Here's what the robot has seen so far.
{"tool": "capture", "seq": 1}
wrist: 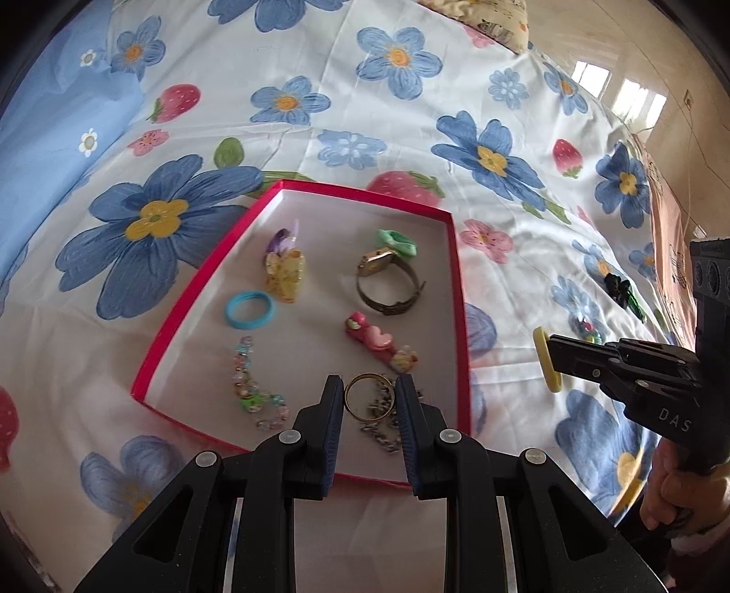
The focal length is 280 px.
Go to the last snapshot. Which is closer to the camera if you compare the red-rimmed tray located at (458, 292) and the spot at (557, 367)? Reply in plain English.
The closer one is the spot at (557, 367).
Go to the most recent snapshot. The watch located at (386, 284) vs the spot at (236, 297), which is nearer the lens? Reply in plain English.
I'd say the spot at (236, 297).
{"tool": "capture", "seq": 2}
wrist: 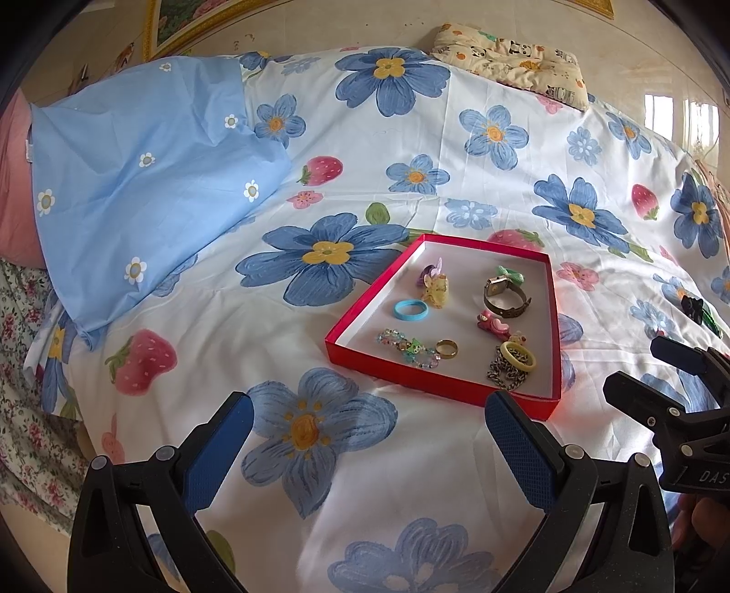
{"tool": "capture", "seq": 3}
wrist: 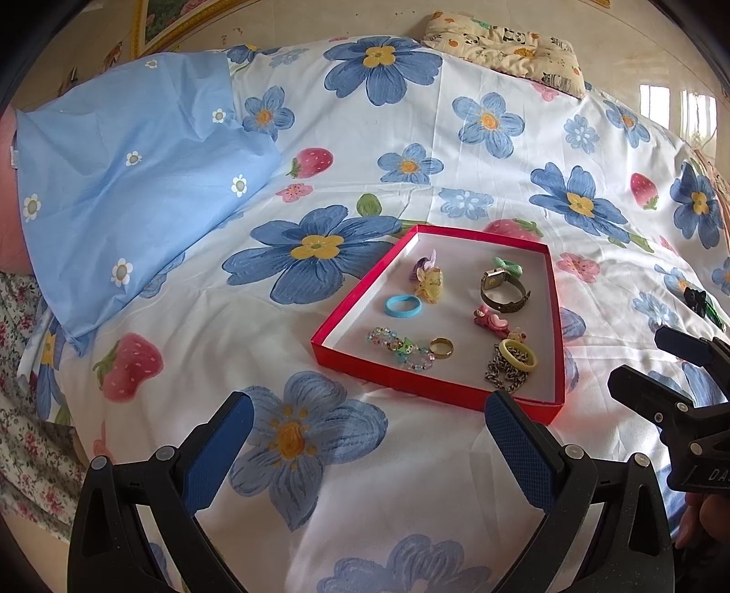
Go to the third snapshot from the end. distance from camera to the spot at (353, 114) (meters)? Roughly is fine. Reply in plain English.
It's roughly 0.43 m from the lens.
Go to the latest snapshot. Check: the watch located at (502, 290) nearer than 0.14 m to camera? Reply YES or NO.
NO.
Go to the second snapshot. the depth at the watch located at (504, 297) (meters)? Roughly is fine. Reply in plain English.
Around 0.33 m.
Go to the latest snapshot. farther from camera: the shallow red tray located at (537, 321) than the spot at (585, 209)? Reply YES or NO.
NO.
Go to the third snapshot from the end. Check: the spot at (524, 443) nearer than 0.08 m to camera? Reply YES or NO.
NO.
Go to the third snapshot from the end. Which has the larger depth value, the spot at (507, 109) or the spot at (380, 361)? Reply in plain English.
That would be the spot at (507, 109).
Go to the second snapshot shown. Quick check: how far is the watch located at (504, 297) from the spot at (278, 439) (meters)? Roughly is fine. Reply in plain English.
The distance is about 0.31 m.
